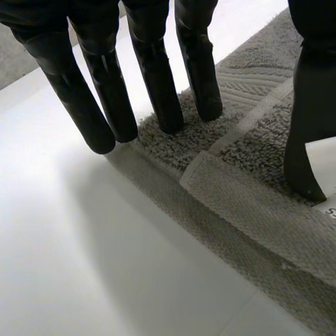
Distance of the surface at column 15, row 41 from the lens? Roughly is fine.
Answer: approx. 19 inches
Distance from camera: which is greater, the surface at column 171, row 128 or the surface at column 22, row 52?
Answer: the surface at column 22, row 52
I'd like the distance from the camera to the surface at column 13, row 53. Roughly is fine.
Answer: approx. 19 inches
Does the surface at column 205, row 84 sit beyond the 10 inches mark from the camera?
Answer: no
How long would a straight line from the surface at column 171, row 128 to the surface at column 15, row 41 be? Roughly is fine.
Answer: approx. 18 inches
